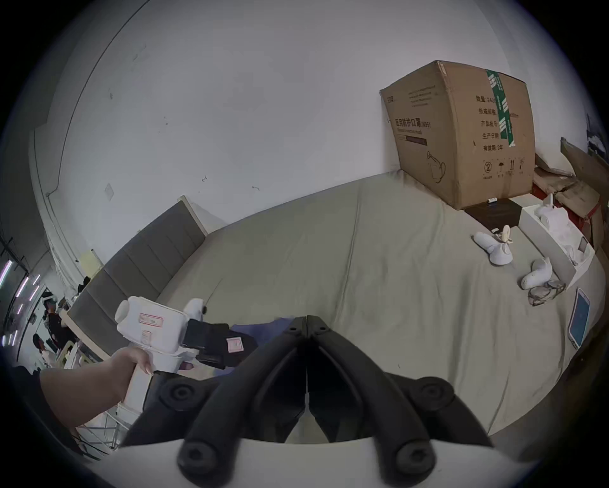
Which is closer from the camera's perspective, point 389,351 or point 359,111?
point 389,351

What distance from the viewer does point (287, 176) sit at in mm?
1085

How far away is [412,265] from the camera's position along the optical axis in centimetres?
39.1

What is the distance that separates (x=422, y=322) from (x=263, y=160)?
1.124m

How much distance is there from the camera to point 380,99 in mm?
754

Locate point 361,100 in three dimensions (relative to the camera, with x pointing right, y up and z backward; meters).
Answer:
(0.321, 0.815, -0.775)

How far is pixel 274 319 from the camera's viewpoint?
0.419 meters

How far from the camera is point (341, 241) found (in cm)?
58.2

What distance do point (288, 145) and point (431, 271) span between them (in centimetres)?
98.1

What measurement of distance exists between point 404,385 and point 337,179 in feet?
3.707

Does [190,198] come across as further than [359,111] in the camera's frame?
Yes

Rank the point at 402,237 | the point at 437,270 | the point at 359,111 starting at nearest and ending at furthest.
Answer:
the point at 437,270 → the point at 402,237 → the point at 359,111

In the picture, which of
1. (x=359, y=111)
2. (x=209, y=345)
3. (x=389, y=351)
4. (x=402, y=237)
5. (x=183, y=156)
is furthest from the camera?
(x=183, y=156)

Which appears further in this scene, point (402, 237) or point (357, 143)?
point (357, 143)

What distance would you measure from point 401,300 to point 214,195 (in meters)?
1.306

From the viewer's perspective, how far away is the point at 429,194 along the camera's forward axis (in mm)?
616

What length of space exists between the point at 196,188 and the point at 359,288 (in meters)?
1.316

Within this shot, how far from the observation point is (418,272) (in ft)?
1.206

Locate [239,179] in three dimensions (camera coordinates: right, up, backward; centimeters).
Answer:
(-43.3, 43.8, -111.0)

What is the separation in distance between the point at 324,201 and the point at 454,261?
689mm

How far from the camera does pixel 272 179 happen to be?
1100mm

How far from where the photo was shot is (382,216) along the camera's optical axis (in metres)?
0.610

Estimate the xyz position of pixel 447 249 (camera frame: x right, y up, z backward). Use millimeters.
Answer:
(376, -14, -377)
